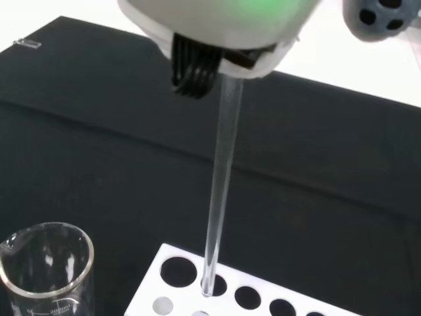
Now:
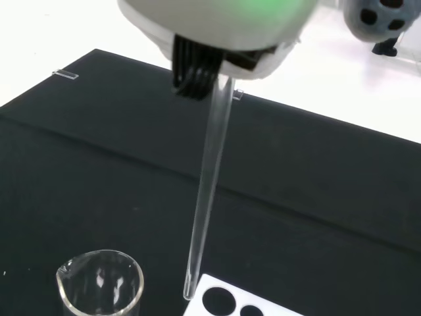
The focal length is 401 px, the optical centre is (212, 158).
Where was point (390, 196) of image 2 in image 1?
[373, 157]
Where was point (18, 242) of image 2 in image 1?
out of view
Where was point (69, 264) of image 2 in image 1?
[13, 239]
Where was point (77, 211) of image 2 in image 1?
[36, 185]
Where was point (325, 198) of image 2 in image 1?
[305, 161]
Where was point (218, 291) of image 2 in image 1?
[180, 261]
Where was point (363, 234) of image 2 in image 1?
[343, 197]
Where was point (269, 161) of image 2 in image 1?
[246, 126]
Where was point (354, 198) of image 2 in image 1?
[334, 160]
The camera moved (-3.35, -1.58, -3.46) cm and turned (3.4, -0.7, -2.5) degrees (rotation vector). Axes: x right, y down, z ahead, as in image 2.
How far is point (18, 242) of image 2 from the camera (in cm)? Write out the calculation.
Same point in image 1: out of view, so can't triangulate
Estimated depth ~ 47.0 cm
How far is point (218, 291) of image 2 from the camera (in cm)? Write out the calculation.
Same point in image 1: (180, 261)
Lens distortion: small
Corrected for the turn = (180, 261) rotated by (-3.4, 0.7, 2.5) degrees = (179, 285)
Parallax in x = 179 - 218 = -39 px
Pixels from centre = 179 - 212 = -33 px
Depth = (focal length * move right - pixels from centre * move ahead) / parallax = (401 * (-3.35) - (-33) * (-3.46)) / (-39) = (-1343.35 - 114.18) / (-39) = -1457.53 / (-39) = 37.4 cm
